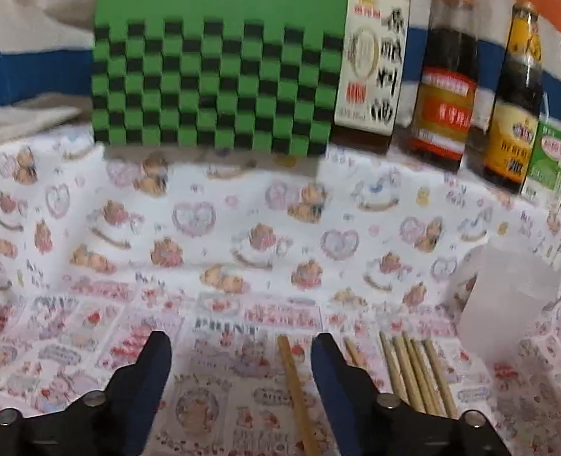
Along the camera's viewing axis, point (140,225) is 25cm out.
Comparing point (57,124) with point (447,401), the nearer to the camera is point (447,401).
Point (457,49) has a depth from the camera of 25cm.
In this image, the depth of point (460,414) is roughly 19cm.
